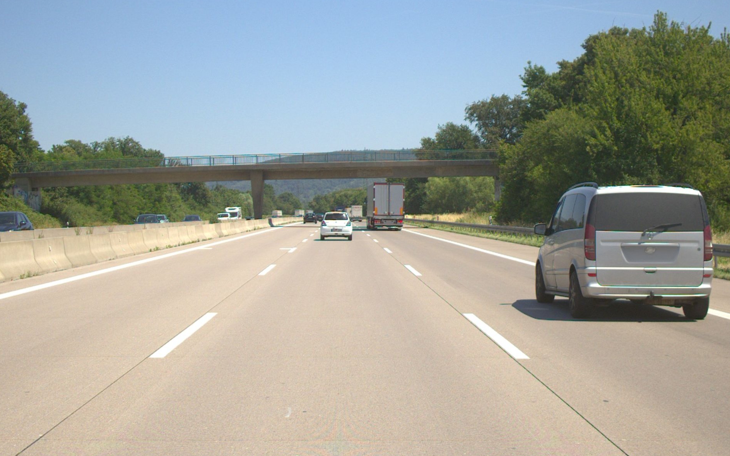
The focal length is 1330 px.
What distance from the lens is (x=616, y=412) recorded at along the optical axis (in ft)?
33.1

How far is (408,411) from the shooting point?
33.0 ft

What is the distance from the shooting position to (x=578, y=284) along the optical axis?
19.5 m

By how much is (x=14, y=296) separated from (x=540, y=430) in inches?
599

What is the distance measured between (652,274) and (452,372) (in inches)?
208

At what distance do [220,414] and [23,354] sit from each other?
15.7ft

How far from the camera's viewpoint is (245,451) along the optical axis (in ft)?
27.5

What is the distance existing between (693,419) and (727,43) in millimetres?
70096

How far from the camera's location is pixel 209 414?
989 centimetres

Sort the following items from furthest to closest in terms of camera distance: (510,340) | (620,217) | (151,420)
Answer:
(620,217) > (510,340) > (151,420)

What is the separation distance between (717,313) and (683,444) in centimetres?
912

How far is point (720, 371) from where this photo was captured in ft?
41.6

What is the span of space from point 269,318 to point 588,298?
4.55 m

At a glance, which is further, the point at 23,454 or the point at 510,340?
the point at 510,340

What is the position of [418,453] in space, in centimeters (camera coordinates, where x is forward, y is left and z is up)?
(825, -33, -140)

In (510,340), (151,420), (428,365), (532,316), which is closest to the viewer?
(151,420)

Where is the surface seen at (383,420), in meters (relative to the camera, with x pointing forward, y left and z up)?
(9.71, -0.14, -1.40)

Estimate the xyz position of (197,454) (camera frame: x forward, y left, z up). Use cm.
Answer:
(818, 103, -139)

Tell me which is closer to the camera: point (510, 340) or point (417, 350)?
point (417, 350)

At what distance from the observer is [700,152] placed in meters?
72.2

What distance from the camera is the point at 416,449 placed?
8.41m

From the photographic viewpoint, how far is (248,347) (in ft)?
47.9

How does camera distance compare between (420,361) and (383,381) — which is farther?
(420,361)
